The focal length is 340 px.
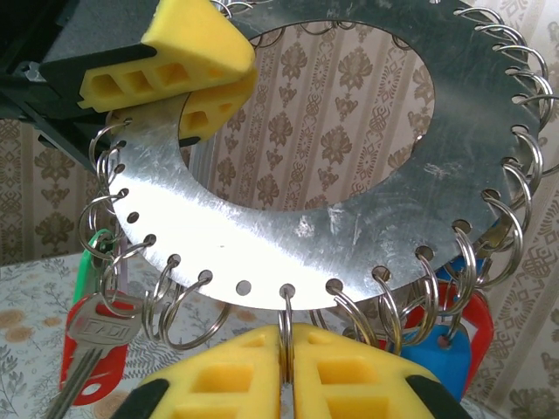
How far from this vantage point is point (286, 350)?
0.254ft

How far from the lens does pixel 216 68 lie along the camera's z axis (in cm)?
12.2

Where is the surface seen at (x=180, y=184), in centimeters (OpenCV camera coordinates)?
(-3.2, -0.8, 10.7)

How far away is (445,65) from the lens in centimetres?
10.7

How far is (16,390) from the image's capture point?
365mm

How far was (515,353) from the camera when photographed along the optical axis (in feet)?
1.584

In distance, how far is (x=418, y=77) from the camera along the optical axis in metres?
0.537

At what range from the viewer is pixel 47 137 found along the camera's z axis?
14.4 cm

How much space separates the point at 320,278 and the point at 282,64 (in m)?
0.703

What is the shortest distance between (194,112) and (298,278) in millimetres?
91

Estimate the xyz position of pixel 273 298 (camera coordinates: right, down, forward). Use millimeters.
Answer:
(-2, 22, 84)

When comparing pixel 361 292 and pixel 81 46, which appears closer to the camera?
pixel 361 292

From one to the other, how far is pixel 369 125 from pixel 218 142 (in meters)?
0.410

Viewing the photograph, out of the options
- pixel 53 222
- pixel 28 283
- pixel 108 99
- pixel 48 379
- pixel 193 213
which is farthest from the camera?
pixel 53 222

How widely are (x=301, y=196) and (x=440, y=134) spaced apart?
0.610m

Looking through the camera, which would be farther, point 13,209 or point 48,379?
point 13,209

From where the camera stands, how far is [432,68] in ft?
0.352
